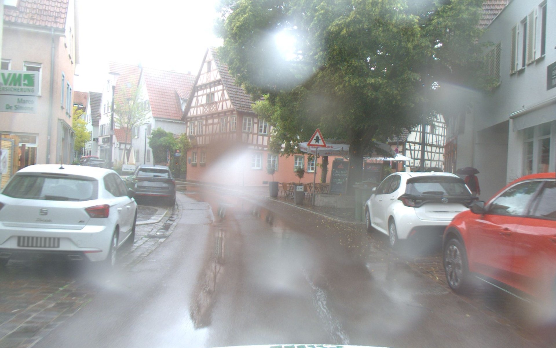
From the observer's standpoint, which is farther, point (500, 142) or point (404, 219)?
point (500, 142)

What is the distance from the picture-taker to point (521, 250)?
4.60 meters

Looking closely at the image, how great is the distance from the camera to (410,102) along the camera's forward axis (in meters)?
12.8

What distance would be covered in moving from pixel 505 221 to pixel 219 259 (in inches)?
180

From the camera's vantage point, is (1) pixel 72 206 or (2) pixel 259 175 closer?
(1) pixel 72 206

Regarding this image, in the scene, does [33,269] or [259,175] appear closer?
[33,269]

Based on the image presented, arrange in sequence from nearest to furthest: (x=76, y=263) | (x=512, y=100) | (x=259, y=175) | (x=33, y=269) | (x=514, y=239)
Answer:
(x=514, y=239), (x=33, y=269), (x=76, y=263), (x=512, y=100), (x=259, y=175)

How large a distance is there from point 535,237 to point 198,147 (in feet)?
124

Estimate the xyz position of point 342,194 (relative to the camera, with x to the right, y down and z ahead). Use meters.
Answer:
(2.50, 0.91, 19.58)

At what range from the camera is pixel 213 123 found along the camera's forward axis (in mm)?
38593

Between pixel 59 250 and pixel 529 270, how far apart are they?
5.53 m

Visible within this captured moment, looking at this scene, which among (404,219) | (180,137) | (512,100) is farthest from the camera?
(180,137)

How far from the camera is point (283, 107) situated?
80.4 feet

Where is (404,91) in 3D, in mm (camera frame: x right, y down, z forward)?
(3955, -2468, 15192)

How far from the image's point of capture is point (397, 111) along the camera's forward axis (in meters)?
15.5

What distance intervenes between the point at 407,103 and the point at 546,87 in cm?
357

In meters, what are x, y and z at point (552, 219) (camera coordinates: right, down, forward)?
(2.43, 0.42, 4.21)

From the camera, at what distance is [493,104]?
16.8 m

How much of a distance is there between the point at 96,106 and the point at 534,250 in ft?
255

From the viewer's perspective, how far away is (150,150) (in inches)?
1944

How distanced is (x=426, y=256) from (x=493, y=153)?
1183cm

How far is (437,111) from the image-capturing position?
612 inches

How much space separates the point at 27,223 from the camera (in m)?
6.08
